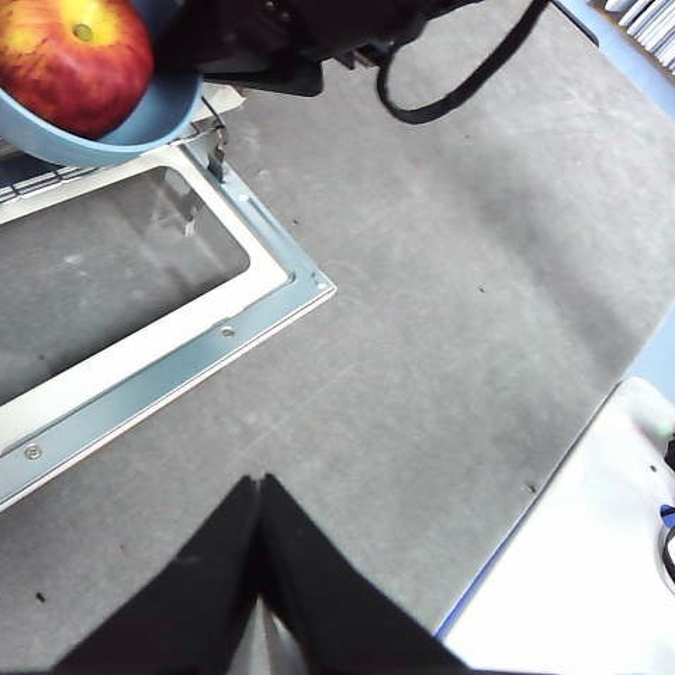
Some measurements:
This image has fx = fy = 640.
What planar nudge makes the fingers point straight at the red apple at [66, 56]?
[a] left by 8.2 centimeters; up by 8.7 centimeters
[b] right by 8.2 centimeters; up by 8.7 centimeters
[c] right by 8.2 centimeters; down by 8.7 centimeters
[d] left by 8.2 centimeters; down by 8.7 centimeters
a
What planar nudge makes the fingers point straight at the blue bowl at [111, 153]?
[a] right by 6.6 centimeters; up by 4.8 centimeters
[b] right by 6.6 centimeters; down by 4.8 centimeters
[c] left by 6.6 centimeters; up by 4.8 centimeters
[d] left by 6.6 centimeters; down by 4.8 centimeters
c
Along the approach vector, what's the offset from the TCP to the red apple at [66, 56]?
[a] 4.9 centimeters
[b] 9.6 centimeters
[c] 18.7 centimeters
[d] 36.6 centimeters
c
